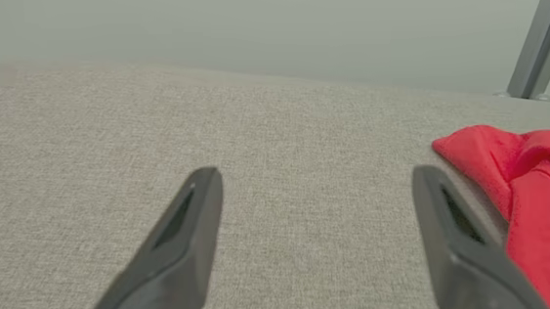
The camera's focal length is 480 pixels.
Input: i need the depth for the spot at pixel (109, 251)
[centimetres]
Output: Depth: 24.2 centimetres.
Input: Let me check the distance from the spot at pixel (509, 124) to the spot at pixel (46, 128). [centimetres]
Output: Estimated: 34.3 centimetres.
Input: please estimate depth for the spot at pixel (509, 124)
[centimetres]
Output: Roughly 37.0 centimetres from the viewpoint.
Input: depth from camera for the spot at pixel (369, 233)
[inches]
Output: Depth: 10.0 inches.
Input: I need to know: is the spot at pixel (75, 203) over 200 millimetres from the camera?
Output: yes
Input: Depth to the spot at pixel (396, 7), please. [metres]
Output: It's roughly 0.661 metres from the lens.
